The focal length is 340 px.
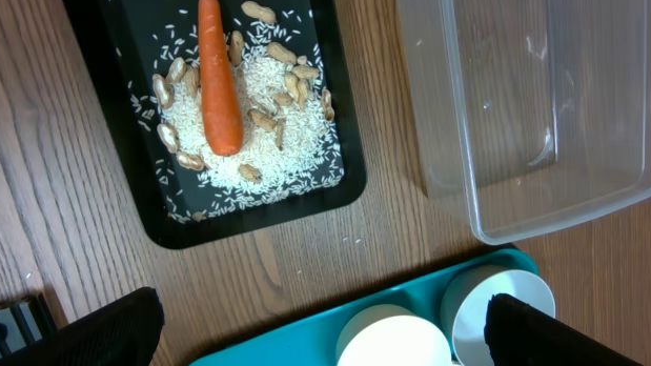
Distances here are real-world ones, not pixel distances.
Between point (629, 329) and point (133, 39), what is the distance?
0.665m

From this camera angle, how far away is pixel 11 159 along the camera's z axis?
0.273 m

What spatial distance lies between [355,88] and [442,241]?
0.611ft

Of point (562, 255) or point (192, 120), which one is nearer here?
point (192, 120)

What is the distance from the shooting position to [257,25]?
287mm

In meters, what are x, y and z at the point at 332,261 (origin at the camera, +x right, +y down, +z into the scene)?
(0.008, 0.080, 0.347)

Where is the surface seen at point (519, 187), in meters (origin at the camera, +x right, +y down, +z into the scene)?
(0.213, 0.005, 0.373)

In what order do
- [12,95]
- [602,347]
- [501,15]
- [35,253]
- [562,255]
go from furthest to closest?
[562,255] → [501,15] → [35,253] → [12,95] → [602,347]

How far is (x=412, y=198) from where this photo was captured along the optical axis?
1.156ft

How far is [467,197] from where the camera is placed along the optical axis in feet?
0.838

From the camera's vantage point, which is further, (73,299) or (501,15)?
(501,15)

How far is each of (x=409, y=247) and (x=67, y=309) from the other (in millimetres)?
329

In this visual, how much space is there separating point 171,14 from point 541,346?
1.039ft

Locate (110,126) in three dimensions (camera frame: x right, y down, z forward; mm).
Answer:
(-159, -42, 251)

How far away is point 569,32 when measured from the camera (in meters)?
0.336

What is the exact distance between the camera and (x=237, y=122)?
275 mm

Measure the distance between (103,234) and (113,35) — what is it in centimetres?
16.7

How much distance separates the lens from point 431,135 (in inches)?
12.11

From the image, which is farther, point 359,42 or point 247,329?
point 247,329

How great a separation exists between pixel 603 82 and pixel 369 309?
30.8 centimetres

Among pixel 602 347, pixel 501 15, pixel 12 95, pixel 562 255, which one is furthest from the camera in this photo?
pixel 562 255

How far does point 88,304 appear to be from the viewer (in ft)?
1.001

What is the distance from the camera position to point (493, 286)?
0.384 m
